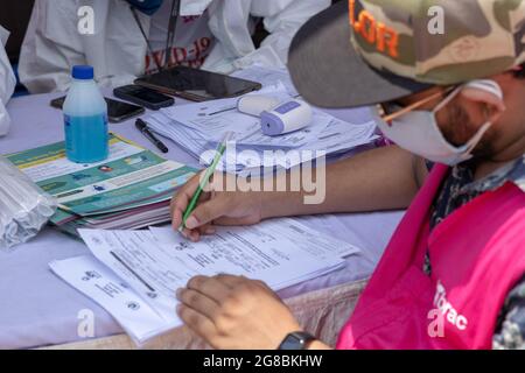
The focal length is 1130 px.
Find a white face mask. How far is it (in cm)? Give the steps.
Location: (429, 132)
Endpoints: (393, 141), (502, 98)
Span in the image = √((502 − 393)² + (141 − 98)²) = 117 px
Actual span ≈ 13.2 cm
Distance = focal length × actual span ÷ span in the image = 1130 × 13.2 ÷ 117 = 127.5 cm
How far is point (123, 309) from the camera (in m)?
1.33
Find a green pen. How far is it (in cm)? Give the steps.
Location: (205, 180)
Endpoints: (179, 231), (230, 132)
Span in the image = √((230 − 179)² + (231 − 132)²) = 111 px
Actual span ≈ 15.1 cm
Distance = focal length × actual span ÷ span in the image = 1130 × 15.1 ÷ 111 = 153.7 cm
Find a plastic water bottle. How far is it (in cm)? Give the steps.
Location: (85, 119)
Endpoints: (82, 65), (88, 162)
Span in the image = √((88 − 82)² + (162 − 65)²) = 97 px
Actual span ≈ 14.2 cm
Distance = focal length × actual span ÷ span in the image = 1130 × 14.2 ÷ 97 = 165.4 cm
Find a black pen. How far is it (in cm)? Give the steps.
Location: (151, 135)
Endpoints: (137, 119), (167, 152)
Span in the image = √((167 − 137)² + (152 − 119)²) = 45 px
Actual span ≈ 7.1 cm
Distance = focal length × actual span ÷ span in the image = 1130 × 7.1 ÷ 45 = 178.3 cm
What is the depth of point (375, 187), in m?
1.57
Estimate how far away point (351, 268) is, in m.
1.46
